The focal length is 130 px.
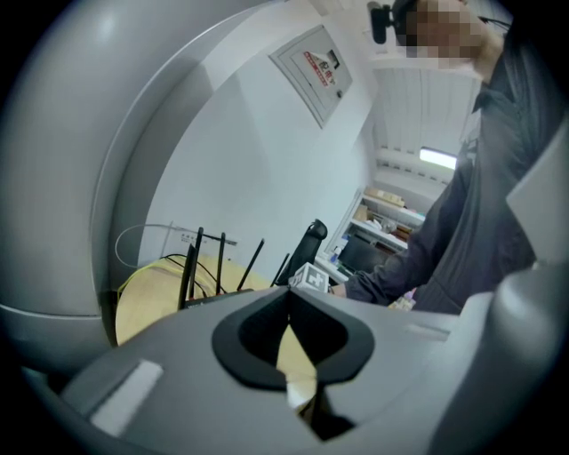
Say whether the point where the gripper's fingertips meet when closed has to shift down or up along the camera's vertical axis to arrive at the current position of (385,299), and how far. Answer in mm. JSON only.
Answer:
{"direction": "down", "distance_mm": 125}

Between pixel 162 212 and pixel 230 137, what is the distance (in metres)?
0.36

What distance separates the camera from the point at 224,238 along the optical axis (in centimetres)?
27.4

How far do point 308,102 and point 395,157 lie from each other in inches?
81.69

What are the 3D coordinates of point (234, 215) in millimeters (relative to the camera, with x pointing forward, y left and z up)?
(563, 229, 47)

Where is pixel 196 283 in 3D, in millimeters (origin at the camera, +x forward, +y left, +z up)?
(347, 274, -177)

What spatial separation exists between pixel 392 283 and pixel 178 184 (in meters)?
0.69

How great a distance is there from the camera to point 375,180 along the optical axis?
206.1cm

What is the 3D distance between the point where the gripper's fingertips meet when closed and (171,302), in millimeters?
346

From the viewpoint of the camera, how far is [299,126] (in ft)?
1.83

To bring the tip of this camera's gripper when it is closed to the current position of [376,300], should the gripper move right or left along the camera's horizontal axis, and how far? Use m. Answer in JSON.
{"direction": "right", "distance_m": 0.205}

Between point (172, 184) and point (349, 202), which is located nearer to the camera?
point (172, 184)

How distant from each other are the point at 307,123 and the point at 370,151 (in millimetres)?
1647

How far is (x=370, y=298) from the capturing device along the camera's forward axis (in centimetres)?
26.3

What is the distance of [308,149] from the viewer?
2.165 feet

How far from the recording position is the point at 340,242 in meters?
1.83

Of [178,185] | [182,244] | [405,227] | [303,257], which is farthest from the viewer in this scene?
[405,227]

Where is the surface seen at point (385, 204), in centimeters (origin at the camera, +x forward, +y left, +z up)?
(149.0, -126.9, 27.5)

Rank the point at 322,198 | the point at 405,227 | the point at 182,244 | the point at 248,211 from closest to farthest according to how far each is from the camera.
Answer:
the point at 182,244
the point at 248,211
the point at 322,198
the point at 405,227

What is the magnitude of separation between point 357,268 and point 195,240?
1.69 meters

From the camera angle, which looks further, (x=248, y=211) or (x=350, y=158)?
(x=350, y=158)

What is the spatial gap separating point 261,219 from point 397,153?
241.2cm

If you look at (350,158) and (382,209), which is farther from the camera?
(382,209)

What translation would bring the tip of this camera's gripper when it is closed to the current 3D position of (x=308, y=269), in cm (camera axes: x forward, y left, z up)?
(17.9, -4.0, -4.4)

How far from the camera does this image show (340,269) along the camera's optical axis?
155.8 cm

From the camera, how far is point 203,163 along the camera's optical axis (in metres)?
0.40

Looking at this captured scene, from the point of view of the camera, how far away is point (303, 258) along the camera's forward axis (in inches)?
47.86
